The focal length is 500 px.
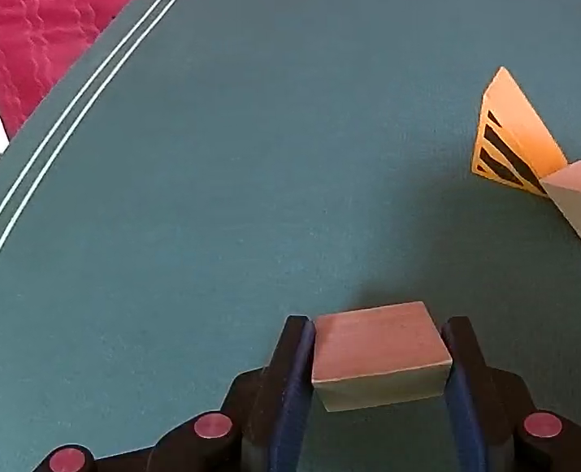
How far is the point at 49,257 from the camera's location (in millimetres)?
213

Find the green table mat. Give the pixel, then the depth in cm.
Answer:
(250, 149), 24.4 cm

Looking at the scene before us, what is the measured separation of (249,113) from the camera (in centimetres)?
26.5

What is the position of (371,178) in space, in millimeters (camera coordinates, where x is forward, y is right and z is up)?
(222, 36, 26)

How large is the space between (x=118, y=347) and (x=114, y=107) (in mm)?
165

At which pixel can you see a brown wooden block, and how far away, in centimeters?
(380, 352), 10.9 centimeters

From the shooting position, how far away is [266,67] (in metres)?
0.296

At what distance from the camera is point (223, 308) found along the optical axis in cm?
18.6

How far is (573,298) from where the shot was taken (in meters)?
0.167

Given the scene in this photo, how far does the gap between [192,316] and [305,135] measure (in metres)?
0.111

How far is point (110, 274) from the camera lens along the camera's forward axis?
7.98 inches

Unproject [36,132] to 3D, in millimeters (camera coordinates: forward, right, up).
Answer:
(279, -161, 60)

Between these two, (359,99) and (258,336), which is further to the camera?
(359,99)

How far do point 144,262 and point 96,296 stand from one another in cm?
2.5

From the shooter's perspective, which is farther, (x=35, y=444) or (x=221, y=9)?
(x=221, y=9)

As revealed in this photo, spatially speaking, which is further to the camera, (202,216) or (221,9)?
(221,9)

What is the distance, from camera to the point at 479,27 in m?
0.309

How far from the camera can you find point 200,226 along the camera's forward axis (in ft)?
0.704

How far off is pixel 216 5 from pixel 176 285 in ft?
0.874
